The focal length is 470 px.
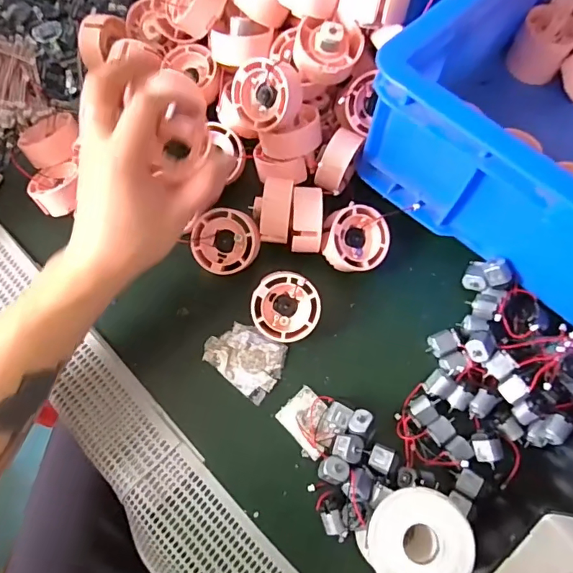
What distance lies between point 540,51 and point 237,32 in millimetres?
305

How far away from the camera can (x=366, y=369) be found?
39.4 cm

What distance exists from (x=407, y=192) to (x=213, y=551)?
0.323 metres

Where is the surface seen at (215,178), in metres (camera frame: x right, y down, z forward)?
(-0.048, -0.073, 0.320)

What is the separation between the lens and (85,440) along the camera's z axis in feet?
1.197

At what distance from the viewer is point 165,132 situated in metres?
0.339

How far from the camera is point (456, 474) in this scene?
35.5cm

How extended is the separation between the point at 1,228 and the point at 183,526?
0.305 m

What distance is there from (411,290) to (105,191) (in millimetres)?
263

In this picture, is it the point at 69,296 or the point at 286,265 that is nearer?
the point at 69,296

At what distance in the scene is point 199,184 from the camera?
31.7 centimetres

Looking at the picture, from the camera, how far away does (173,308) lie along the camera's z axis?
16.92 inches

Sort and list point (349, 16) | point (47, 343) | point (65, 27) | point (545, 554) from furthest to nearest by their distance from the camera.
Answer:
point (65, 27) → point (349, 16) → point (47, 343) → point (545, 554)

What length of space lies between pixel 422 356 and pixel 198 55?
0.346 m

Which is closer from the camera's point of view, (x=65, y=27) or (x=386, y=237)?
(x=386, y=237)

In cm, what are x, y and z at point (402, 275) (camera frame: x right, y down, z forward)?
(10.3, -1.0, 42.5)

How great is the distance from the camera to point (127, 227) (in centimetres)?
30.6

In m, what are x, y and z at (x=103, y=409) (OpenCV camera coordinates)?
(-0.145, 0.098, 0.372)

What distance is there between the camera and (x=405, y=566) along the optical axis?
0.943ft

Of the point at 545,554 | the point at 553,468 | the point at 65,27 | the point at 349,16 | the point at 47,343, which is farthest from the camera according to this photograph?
the point at 65,27

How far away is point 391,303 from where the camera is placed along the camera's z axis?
1.373ft

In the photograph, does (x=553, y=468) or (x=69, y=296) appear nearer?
(x=69, y=296)

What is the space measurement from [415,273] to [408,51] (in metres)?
0.181
